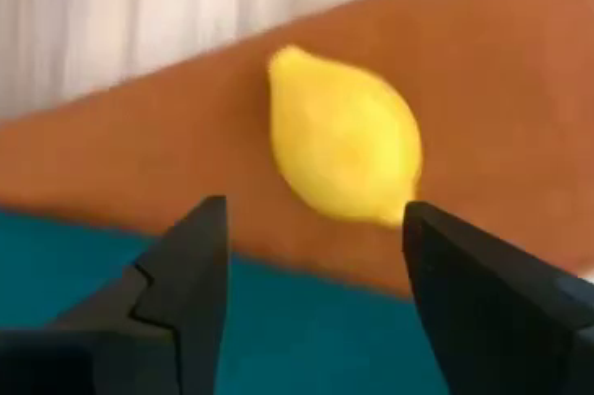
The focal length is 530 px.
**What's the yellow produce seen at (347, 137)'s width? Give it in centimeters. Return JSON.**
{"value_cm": 4.9}

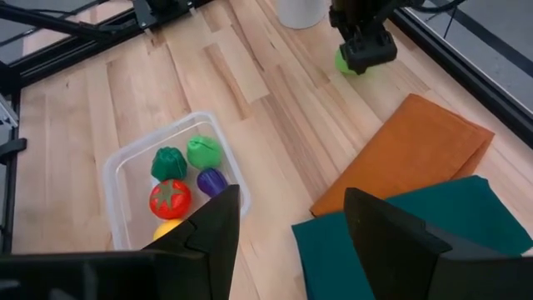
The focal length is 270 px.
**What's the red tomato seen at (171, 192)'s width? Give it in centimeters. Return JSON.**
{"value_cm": 5.2}

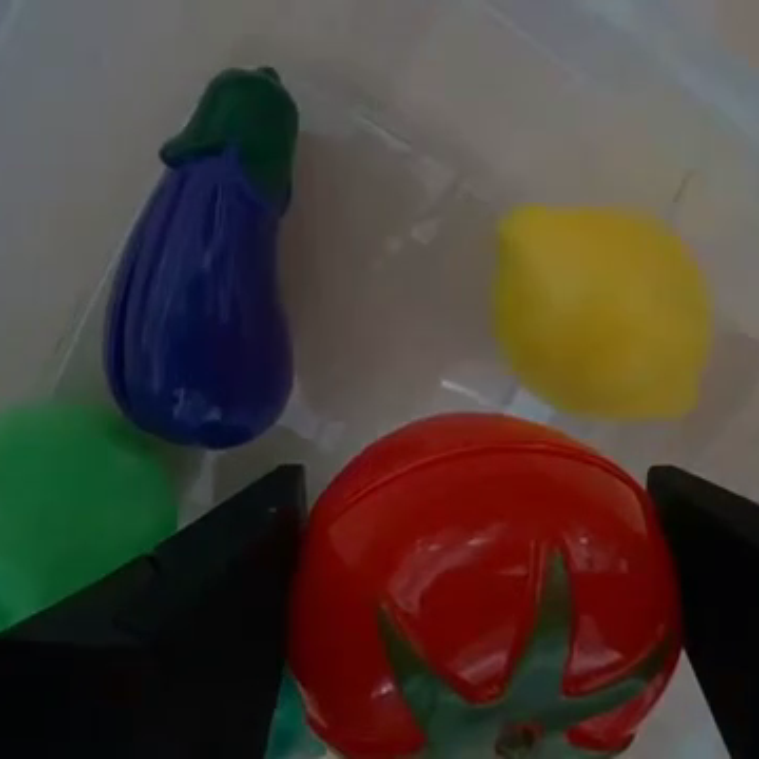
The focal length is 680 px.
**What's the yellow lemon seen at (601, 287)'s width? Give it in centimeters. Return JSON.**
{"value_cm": 4.4}

